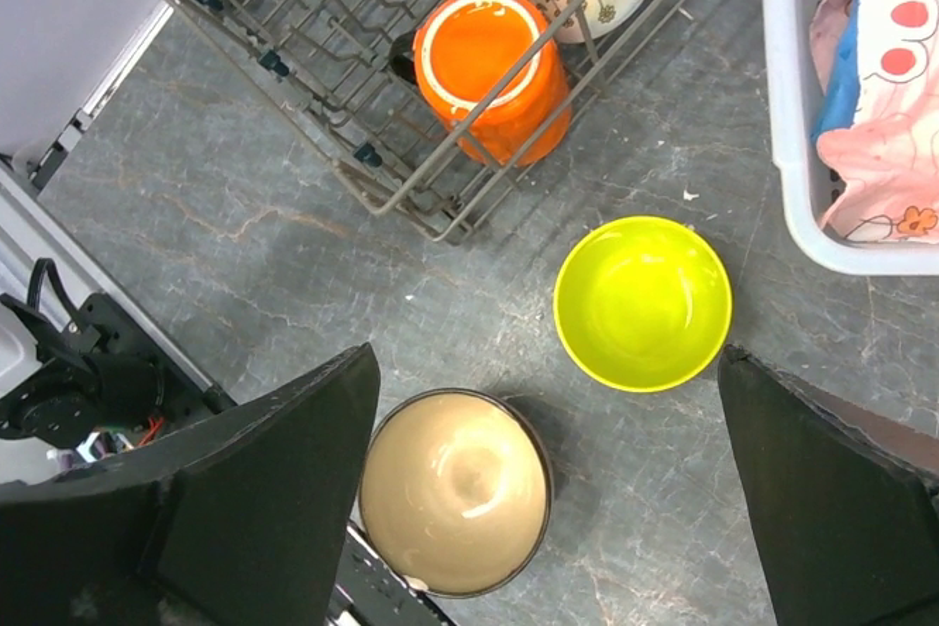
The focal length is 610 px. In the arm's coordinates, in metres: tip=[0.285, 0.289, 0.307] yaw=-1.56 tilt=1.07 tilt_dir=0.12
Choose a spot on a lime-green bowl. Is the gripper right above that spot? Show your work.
Lime-green bowl: at (642, 293)
Going straight down, the gripper lands at: (630, 382)
Gap right in the image ≈ 0.007 m
Gap up in the image ≈ 0.063 m
Image right, in the arm's axes = (cos(yaw), sin(yaw)) = (cos(-1.56), sin(-1.56)) = (0.011, -1.000)
Image up, in the arm's axes = (-sin(yaw), cos(yaw)) = (1.000, 0.011)
Move = gap right · image right + gap up · image up = 0.007 · (0.011, -1.000) + 0.063 · (1.000, 0.011) = (0.063, -0.006) m
New position = tip + move = (0.285, 0.289) + (0.063, -0.006) = (0.348, 0.283) m
Length of the move = √(0.063² + (-0.006)²) = 0.063 m
Lined up (within 0.02 m)? 0.063 ≥ 0.02, so no
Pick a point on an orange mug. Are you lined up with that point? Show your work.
Orange mug: at (480, 30)
Going straight down, the gripper lands at: (630, 382)
Gap right in the image ≈ -0.074 m
Gap up in the image ≈ 0.200 m
Image right, in the arm's axes = (cos(yaw), sin(yaw)) = (cos(-1.56), sin(-1.56)) = (0.011, -1.000)
Image up, in the arm's axes = (-sin(yaw), cos(yaw)) = (1.000, 0.011)
Move = gap right · image right + gap up · image up = -0.074 · (0.011, -1.000) + 0.200 · (1.000, 0.011) = (0.199, 0.076) m
New position = tip + move = (0.285, 0.289) + (0.199, 0.076) = (0.484, 0.365) m
Length of the move = √(0.199² + 0.076²) = 0.213 m
Lined up (within 0.02 m)? 0.213 ≥ 0.02, so no
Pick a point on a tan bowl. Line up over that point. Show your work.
Tan bowl: at (454, 495)
Going straight down, the gripper lands at: (630, 382)
Gap right in the image ≈ -0.132 m
Gap up in the image ≈ -0.079 m
Image right, in the arm's axes = (cos(yaw), sin(yaw)) = (cos(-1.56), sin(-1.56)) = (0.011, -1.000)
Image up, in the arm's axes = (-sin(yaw), cos(yaw)) = (1.000, 0.011)
Move = gap right · image right + gap up · image up = -0.132 · (0.011, -1.000) + (-0.079) · (1.000, 0.011) = (-0.080, 0.131) m
New position = tip + move = (0.285, 0.289) + (-0.080, 0.131) = (0.205, 0.420) m
Length of the move = √((-0.080)² + 0.131²) = 0.153 m
Lined up already (within 0.02 m)? 0.153 ≥ 0.02, so no
